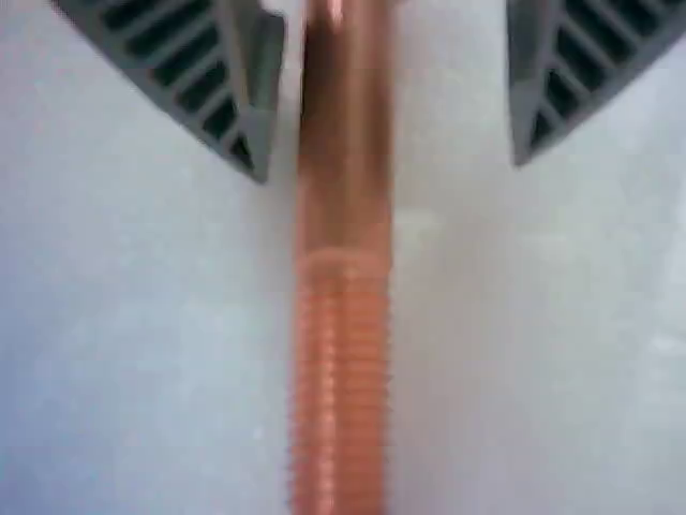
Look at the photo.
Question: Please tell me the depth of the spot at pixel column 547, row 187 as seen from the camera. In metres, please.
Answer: 0.143 m

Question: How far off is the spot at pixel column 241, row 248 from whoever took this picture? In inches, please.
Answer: 5.9 in

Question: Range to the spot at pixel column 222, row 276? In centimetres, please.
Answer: 15.3 cm

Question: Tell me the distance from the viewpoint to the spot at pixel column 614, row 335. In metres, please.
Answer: 0.156 m

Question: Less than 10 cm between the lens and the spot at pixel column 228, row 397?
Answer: No

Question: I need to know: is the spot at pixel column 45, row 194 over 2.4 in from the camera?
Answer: Yes

